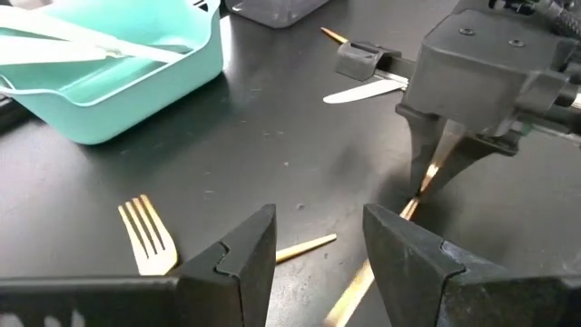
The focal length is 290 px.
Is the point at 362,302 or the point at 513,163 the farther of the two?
the point at 513,163

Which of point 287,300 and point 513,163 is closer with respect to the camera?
point 287,300

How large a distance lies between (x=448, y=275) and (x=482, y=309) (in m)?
0.01

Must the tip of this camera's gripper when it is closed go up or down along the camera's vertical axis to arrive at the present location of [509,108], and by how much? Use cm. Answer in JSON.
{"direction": "up", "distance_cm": 4.6}

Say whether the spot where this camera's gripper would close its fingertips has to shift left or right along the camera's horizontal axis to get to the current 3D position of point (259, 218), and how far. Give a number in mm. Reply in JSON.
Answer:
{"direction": "left", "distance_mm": 21}

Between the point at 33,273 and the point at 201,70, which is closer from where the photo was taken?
the point at 33,273

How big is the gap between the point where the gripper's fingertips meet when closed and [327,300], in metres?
0.11

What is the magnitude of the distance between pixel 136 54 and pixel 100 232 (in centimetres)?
19.2

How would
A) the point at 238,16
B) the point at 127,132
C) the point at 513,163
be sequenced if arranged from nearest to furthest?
the point at 513,163
the point at 127,132
the point at 238,16

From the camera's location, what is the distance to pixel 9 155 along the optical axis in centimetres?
29.4

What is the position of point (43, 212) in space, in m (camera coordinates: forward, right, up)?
(0.250, -0.215, -0.039)

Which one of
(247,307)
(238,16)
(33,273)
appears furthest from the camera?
(238,16)

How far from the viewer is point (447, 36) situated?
0.482ft

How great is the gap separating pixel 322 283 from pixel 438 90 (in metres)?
0.14

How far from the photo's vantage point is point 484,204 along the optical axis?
231 mm

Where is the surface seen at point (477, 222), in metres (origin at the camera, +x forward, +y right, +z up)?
(0.222, 0.140, -0.043)

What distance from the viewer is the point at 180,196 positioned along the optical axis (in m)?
0.25

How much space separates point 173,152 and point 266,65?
0.16 m

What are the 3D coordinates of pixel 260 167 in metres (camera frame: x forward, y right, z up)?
(0.266, -0.029, -0.001)

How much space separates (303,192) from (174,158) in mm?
128

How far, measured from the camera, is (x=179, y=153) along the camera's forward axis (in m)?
0.28

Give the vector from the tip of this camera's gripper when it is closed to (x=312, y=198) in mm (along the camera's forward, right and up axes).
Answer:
(134, 6, -7)

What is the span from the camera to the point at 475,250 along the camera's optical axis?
0.21 m

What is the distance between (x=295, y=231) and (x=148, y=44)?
319 millimetres

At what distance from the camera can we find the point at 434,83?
14.7cm

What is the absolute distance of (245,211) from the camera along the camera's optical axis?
24.0 centimetres

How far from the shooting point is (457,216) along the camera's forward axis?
227 mm
